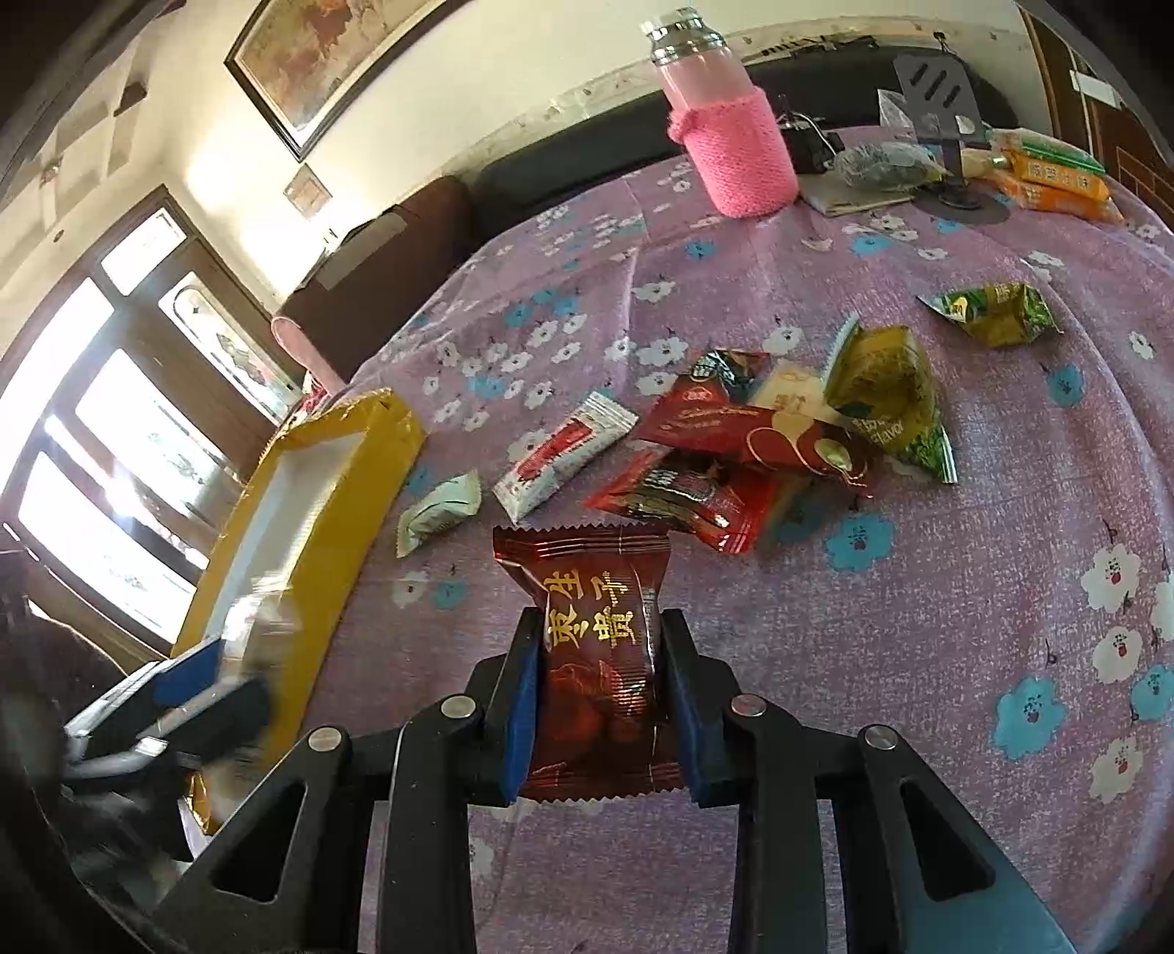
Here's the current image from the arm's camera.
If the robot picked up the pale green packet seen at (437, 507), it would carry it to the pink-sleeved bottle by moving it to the right in the frame.
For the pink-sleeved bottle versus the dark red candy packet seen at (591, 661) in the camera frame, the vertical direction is up.
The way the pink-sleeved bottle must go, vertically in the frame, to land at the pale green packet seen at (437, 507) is down.
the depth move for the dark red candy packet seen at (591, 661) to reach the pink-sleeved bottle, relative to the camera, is farther
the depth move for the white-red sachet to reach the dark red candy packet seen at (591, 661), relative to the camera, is closer
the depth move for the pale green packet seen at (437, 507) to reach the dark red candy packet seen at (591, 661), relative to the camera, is closer
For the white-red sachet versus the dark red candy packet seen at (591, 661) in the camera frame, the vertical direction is up.
